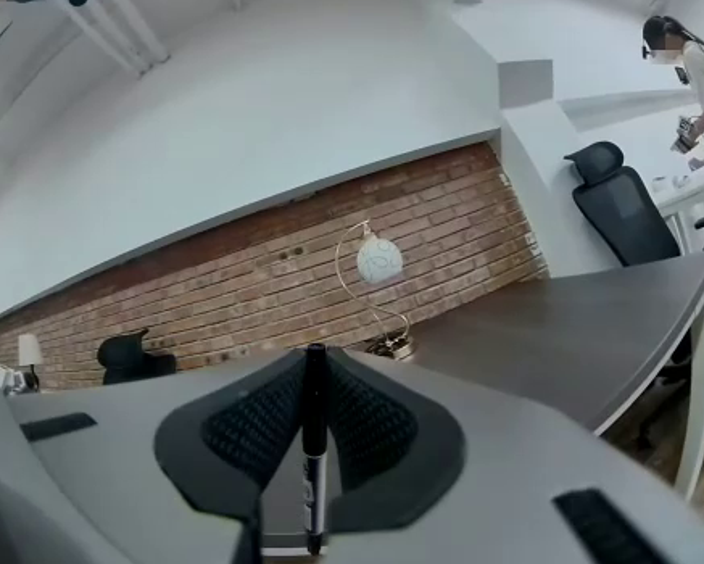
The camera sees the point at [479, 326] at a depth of 690 mm.
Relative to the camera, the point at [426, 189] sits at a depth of 1059 mm.
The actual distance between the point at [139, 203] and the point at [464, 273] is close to 1603 mm.
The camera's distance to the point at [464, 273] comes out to 1041 mm.
